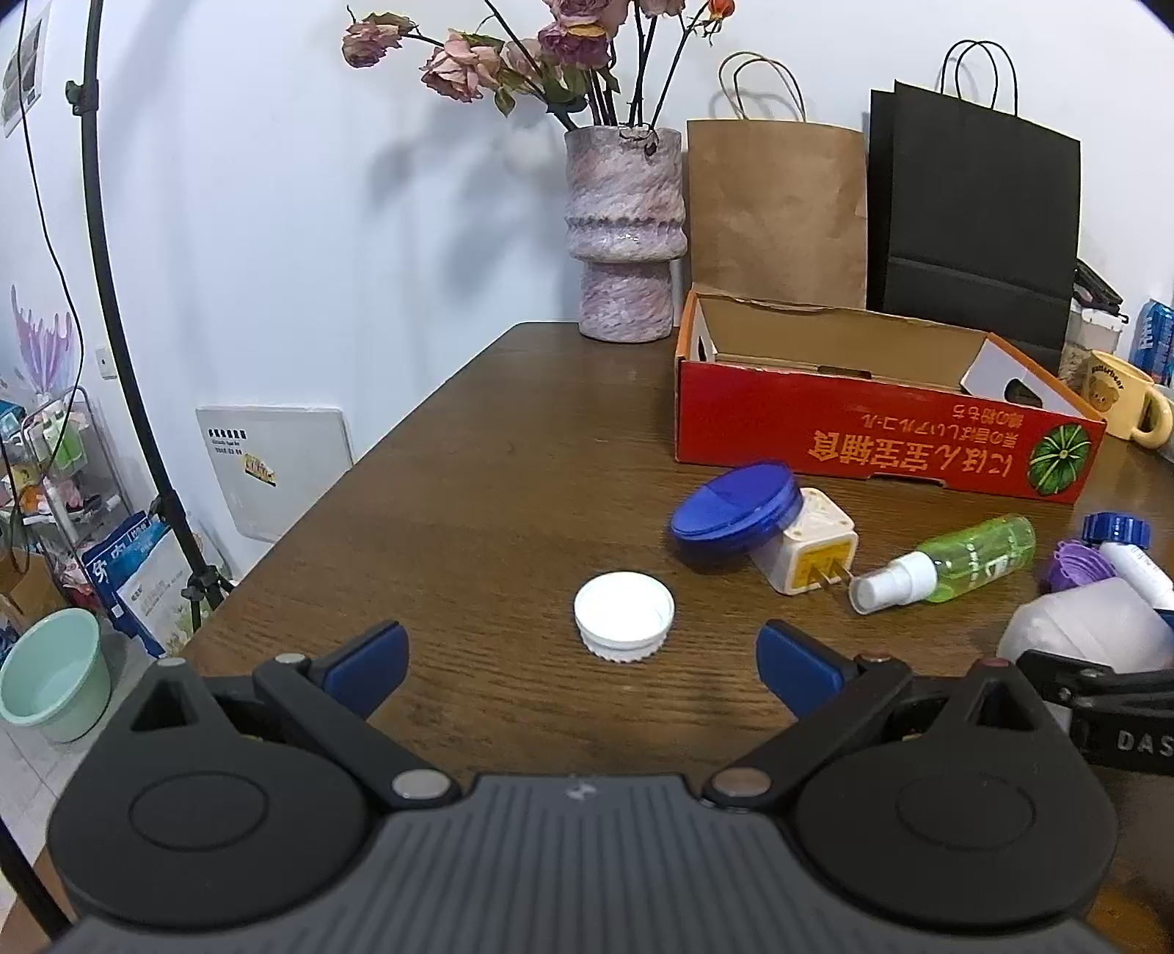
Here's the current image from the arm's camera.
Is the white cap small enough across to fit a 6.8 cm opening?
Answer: yes
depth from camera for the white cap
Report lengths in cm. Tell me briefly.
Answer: The white cap appears at a camera distance of 21.7 cm.
